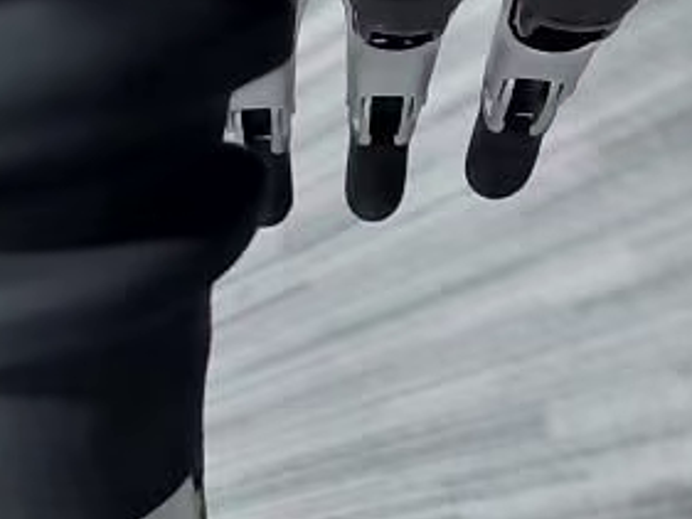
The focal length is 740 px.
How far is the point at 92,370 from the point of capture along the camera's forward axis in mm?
57

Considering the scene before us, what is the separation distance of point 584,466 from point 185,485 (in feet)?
2.080

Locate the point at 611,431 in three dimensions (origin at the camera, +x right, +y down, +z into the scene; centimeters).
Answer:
(22.6, 14.9, 64.9)

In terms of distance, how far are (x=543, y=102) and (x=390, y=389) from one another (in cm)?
64.2

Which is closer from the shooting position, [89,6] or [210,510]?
[89,6]

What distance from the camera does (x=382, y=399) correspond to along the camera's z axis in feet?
2.552

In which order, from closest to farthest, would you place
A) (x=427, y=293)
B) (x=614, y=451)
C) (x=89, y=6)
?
(x=89, y=6) < (x=614, y=451) < (x=427, y=293)

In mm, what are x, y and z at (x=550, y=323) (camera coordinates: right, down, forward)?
(189, 62, 718)

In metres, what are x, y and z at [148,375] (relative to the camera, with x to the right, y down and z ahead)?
(-0.017, 0.010, 0.061)

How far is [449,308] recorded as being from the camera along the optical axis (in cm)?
78.1

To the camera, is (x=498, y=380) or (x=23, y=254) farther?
(x=498, y=380)

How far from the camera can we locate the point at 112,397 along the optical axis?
0.193 feet

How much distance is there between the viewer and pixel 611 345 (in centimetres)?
68.0

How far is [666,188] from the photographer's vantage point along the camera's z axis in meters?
0.716

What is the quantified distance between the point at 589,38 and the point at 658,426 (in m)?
0.575

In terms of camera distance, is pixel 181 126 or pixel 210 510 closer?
pixel 181 126

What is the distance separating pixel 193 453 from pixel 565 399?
2.142 feet

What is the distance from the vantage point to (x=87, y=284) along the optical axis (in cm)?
5.5

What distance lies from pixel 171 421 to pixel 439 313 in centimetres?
72.9

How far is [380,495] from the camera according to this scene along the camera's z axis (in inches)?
28.72

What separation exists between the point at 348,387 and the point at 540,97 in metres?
0.675

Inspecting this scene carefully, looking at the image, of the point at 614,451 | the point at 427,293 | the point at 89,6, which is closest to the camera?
the point at 89,6

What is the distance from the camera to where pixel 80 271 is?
0.179 feet
